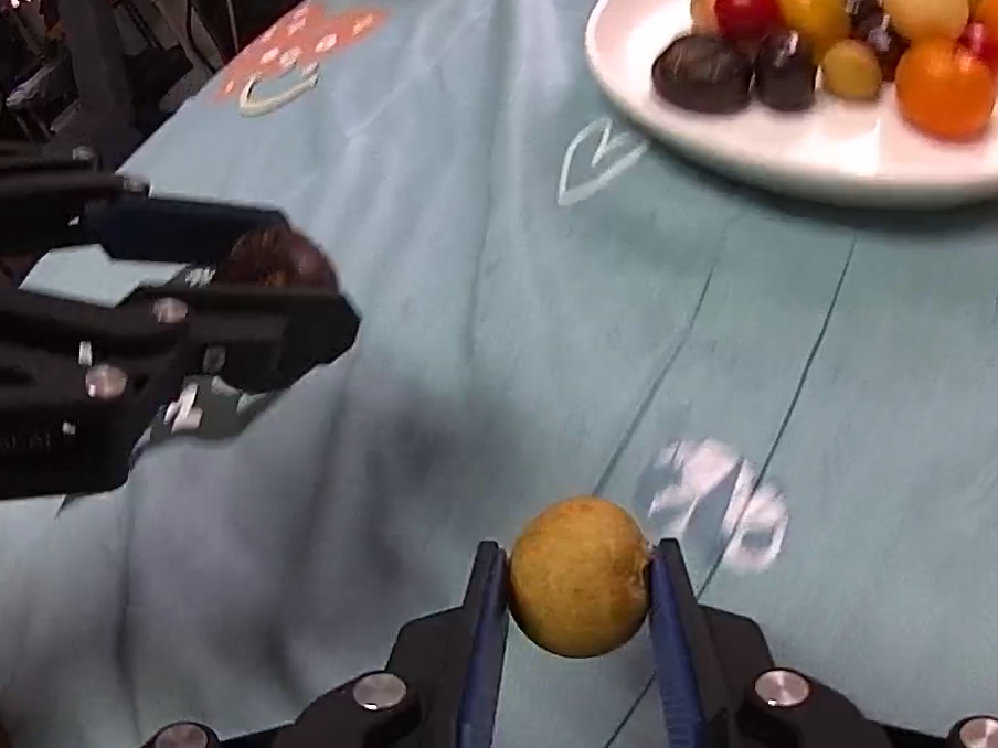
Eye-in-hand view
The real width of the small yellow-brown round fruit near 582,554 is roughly 23 mm.
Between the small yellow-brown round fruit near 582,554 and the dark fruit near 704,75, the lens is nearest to the small yellow-brown round fruit.
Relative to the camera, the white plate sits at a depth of 213 mm.
